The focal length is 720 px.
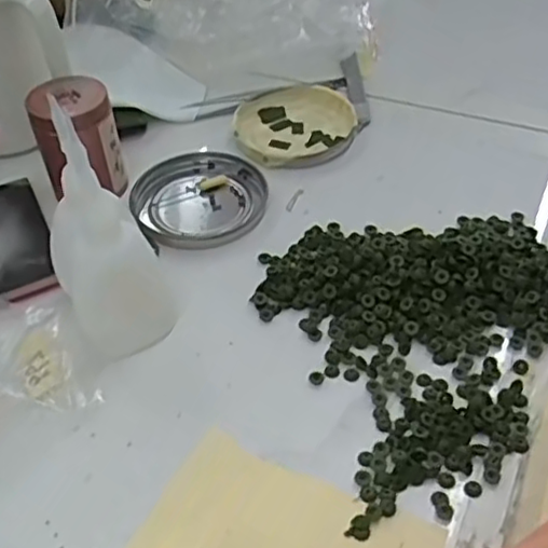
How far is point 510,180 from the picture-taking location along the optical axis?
0.471 meters

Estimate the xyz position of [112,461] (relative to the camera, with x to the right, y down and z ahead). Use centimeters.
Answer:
(-7.0, 8.1, 30.9)

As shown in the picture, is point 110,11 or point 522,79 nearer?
point 110,11

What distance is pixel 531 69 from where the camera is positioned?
1375mm

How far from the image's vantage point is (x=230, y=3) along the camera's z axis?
0.525 meters

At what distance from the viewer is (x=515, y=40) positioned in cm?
131.5

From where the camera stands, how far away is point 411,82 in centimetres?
145.5

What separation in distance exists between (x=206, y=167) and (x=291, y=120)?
0.077 meters

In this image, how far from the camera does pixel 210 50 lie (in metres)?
0.514

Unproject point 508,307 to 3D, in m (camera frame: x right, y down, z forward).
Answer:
(0.116, 0.017, 0.352)

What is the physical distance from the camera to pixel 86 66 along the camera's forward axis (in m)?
0.536

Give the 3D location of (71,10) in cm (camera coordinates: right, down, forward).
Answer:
(-14.1, -18.3, 50.3)

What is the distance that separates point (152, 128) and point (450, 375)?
0.267 metres

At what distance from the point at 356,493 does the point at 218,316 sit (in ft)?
0.381

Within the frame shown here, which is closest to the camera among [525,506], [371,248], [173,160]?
[525,506]

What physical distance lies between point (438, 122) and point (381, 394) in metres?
0.227

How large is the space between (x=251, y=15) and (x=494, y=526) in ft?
1.311

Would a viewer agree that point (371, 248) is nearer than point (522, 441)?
No

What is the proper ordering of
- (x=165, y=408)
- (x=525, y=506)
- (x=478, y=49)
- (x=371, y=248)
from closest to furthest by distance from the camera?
(x=525, y=506) → (x=165, y=408) → (x=371, y=248) → (x=478, y=49)

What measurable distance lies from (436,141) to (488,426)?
23.2 centimetres

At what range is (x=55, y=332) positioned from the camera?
1.172ft

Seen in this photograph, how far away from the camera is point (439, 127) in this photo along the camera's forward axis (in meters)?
0.479

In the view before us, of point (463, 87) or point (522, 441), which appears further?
point (463, 87)
